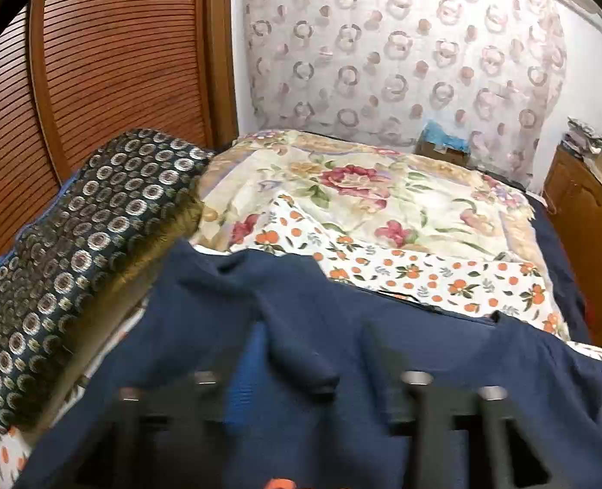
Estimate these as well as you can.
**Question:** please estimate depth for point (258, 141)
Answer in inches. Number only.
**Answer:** 42.9

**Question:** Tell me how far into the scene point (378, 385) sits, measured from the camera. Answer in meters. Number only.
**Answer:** 0.071

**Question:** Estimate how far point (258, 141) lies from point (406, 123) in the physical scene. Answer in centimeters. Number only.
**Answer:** 103.1

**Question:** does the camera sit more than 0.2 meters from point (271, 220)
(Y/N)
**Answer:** Y

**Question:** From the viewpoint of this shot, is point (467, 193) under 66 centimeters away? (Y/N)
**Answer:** N

